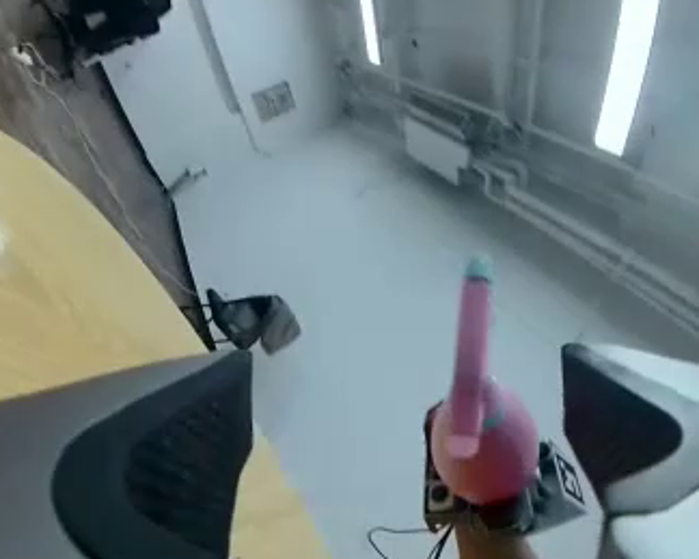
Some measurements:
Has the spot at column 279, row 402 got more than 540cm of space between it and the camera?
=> no
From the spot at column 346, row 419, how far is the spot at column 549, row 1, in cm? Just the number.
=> 491
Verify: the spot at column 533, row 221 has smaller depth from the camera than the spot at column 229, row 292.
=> yes
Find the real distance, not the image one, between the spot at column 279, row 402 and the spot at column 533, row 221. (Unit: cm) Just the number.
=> 341
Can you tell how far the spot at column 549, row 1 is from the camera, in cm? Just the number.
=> 225
